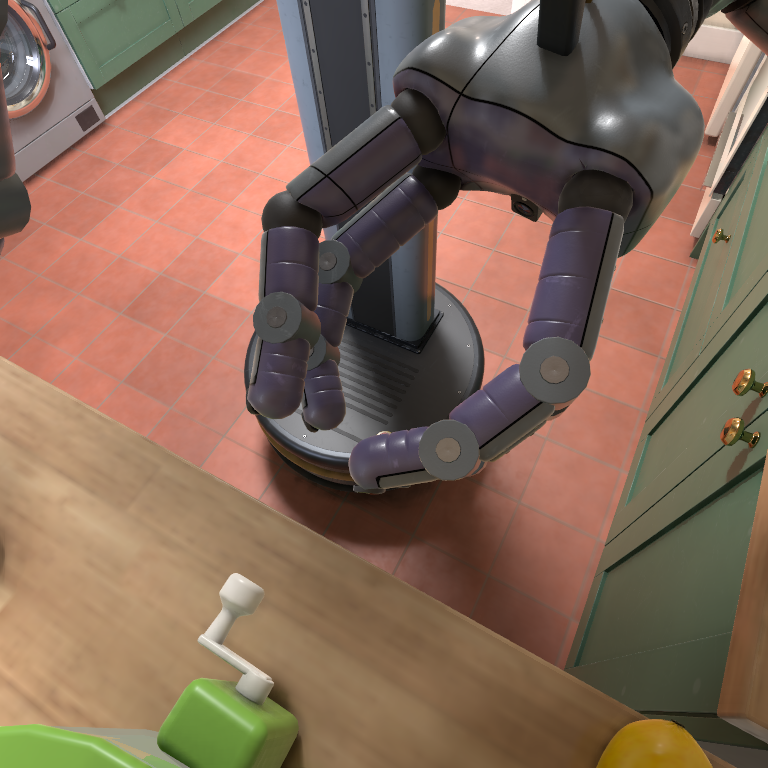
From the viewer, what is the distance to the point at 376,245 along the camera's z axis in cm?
23.0

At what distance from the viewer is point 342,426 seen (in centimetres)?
116.1

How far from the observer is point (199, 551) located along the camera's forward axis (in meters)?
0.38

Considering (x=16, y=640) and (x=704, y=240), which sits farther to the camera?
(x=704, y=240)

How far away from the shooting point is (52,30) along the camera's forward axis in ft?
6.53

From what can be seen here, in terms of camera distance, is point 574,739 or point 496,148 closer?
point 496,148

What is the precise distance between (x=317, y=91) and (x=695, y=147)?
76.3cm

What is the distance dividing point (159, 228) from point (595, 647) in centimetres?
190.6

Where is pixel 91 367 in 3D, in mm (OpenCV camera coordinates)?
(-915, -52, 1616)

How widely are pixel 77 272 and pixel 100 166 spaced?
614 mm

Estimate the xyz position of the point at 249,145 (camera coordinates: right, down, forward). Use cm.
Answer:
(-56.7, -100.6, 218.0)

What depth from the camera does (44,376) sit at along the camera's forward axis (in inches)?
63.31

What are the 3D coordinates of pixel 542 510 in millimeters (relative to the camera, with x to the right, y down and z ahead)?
(398, 318, 1297)

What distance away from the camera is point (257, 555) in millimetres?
379

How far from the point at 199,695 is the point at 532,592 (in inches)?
42.90

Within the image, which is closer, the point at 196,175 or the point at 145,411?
the point at 145,411

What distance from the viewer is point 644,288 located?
5.416 feet

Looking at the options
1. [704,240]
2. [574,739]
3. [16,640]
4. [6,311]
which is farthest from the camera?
[6,311]

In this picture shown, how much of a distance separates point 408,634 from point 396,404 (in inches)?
33.31

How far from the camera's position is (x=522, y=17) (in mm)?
170

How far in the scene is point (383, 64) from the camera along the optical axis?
718mm

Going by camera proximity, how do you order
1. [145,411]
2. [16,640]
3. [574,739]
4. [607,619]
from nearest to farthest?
[574,739] < [16,640] < [607,619] < [145,411]

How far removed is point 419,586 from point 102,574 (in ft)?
3.13
